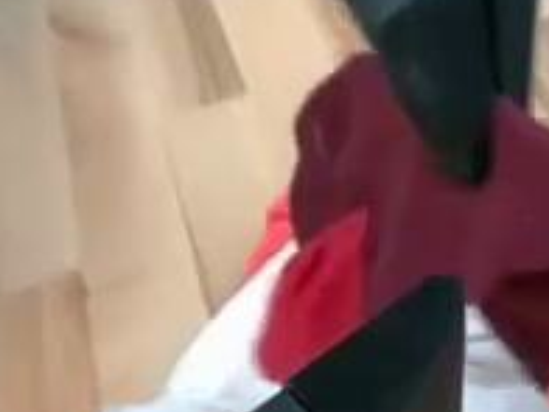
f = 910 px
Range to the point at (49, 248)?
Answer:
Roughly 42.7 cm
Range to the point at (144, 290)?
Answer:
Roughly 39.8 cm
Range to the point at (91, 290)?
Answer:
Roughly 40.5 cm
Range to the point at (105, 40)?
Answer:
Roughly 53.0 cm
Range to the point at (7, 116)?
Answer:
Roughly 50.0 cm
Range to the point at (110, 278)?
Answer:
Roughly 40.7 cm
